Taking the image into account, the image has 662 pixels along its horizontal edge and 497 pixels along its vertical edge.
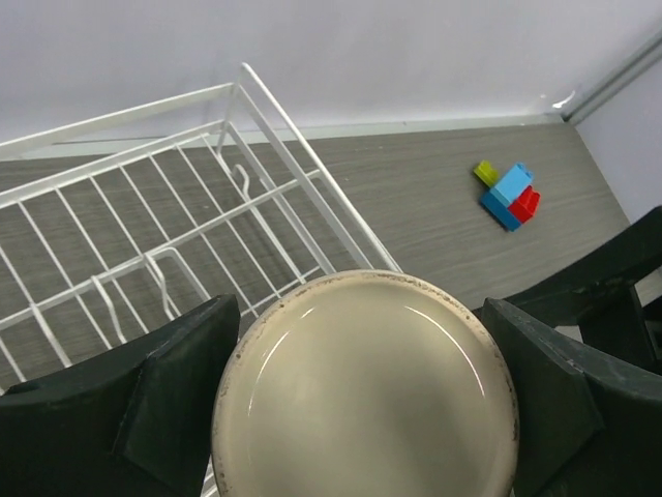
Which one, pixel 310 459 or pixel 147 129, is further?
pixel 147 129

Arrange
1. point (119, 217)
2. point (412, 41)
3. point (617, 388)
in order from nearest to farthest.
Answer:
point (617, 388)
point (119, 217)
point (412, 41)

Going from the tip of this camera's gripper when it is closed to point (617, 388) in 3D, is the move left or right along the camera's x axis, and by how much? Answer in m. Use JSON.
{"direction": "right", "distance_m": 0.036}

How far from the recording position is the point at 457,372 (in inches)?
3.87

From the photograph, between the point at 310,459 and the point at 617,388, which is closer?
the point at 617,388

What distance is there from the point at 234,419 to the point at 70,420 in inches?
1.30

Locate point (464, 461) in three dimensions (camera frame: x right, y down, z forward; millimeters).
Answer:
(29, 46, 93)

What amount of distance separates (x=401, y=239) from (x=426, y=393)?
0.444 metres

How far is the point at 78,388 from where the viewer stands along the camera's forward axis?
7.3 centimetres

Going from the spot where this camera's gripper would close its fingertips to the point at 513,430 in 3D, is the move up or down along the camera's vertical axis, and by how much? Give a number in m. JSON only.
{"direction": "down", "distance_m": 0.022}

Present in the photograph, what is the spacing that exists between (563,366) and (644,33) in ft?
2.584

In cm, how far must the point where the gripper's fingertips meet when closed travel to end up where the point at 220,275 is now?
30.1

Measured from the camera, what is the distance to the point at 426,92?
590 mm

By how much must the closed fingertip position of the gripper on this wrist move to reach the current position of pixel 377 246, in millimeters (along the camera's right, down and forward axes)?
(28, -20, 199)

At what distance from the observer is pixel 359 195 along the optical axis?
1.766ft

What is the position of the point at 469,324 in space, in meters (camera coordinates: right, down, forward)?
(0.032, 0.018, 0.101)

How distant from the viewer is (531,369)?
3.88 inches

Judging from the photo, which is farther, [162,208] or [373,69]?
[373,69]

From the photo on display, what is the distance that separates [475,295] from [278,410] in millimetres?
483

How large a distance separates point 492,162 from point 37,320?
1.913ft

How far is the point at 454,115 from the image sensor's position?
2.175ft

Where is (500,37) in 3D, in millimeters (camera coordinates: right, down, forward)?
(207, -258, 531)

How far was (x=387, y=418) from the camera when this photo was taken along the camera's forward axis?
9.5cm

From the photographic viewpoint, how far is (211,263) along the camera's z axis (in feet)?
1.414

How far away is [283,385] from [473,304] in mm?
475

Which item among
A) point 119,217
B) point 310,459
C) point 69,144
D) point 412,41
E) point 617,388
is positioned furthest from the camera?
point 412,41

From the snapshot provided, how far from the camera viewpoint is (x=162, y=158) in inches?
17.52
